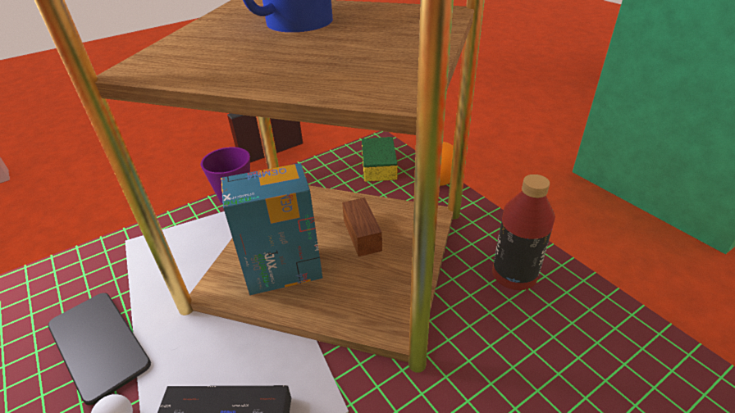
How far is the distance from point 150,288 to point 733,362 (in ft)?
5.83

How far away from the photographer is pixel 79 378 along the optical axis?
0.54m

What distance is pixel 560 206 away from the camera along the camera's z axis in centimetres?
216.8

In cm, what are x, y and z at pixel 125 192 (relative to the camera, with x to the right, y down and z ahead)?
(-25.6, -1.4, 49.1)

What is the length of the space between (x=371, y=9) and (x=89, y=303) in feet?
1.76

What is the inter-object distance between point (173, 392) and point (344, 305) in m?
0.22

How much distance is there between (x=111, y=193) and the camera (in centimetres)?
237.6

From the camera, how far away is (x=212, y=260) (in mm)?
699

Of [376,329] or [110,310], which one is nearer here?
[376,329]

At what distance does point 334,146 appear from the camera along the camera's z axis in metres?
2.65

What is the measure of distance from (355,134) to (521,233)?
2.23 metres

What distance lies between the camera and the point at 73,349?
1.887 feet

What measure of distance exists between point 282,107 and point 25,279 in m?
0.57

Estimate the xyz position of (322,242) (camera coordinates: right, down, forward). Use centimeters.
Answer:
(-6.7, 5.5, 69.7)

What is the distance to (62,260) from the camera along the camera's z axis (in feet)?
2.35

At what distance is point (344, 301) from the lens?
608 millimetres

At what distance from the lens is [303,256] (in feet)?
1.99

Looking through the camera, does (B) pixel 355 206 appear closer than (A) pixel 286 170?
No

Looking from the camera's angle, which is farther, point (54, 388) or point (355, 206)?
point (355, 206)

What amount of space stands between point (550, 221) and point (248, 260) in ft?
1.24

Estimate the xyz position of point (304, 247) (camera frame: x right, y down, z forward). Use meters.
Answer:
(-0.081, 0.053, 0.597)
